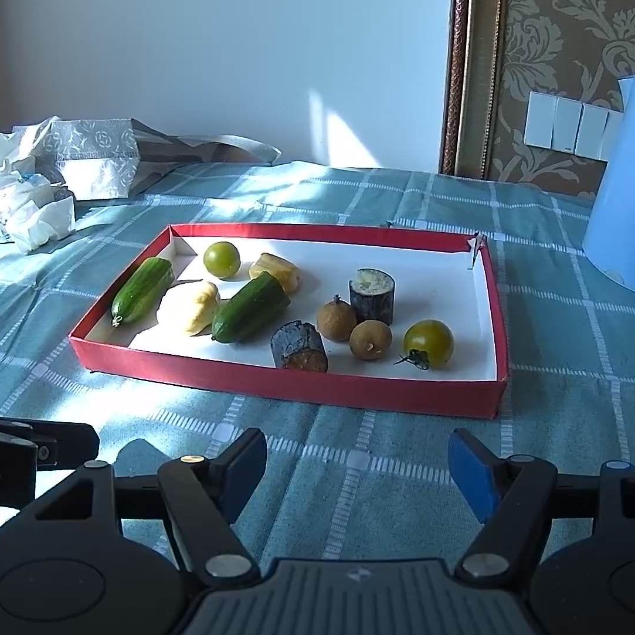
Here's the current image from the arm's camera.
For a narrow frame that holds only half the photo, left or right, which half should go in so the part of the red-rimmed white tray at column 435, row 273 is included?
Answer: right
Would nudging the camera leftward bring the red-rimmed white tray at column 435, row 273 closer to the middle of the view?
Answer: no
